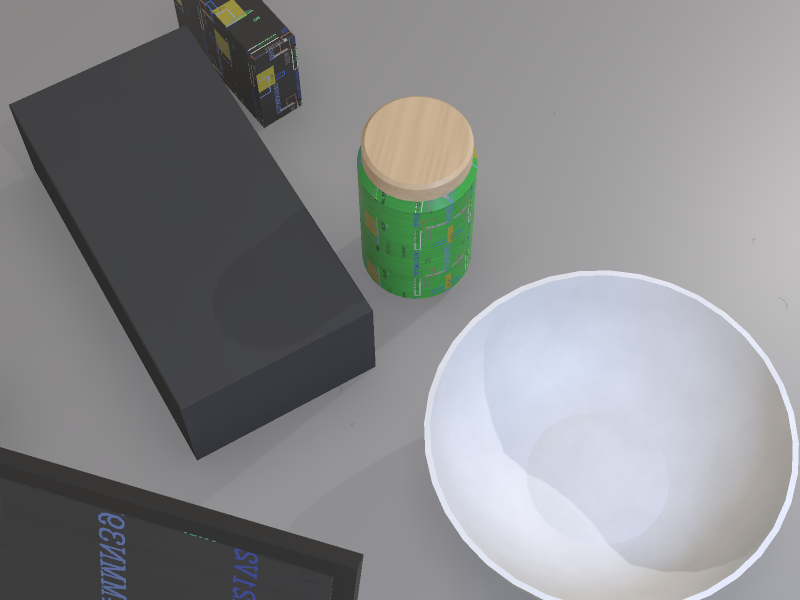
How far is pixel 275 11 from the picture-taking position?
96.3 centimetres

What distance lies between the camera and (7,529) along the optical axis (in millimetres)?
615

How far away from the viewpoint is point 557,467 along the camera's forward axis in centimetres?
80.9

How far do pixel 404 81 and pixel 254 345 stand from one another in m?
0.241

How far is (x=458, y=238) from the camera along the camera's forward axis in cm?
81.6

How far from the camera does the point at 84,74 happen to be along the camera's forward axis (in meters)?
0.856

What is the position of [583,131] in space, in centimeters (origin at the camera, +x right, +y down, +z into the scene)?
(11.2, -10.3, 91.8)

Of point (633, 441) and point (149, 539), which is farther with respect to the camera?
point (633, 441)

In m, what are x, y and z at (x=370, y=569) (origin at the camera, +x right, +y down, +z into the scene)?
(-0.015, 0.141, 0.787)

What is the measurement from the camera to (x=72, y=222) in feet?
2.709

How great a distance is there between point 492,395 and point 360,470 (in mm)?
82

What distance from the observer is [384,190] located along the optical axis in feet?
2.527

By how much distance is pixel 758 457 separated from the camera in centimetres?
77.7

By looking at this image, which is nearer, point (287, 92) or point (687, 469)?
point (687, 469)

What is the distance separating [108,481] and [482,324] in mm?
261

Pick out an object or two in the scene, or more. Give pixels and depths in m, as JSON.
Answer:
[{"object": "box", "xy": [247, 53], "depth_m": 0.863}]

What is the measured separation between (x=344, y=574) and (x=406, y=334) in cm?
29.4
